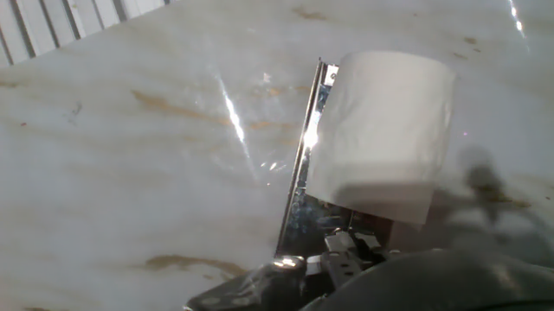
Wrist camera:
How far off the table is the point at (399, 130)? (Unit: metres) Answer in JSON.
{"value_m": 0.109}
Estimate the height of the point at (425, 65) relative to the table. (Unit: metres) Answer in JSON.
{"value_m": 0.109}
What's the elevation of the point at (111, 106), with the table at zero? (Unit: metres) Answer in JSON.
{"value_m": 0.000}
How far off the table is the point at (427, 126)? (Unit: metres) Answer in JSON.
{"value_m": 0.104}
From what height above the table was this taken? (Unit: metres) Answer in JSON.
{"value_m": 0.363}
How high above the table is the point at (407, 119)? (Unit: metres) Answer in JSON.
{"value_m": 0.108}
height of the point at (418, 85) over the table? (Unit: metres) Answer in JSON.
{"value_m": 0.108}
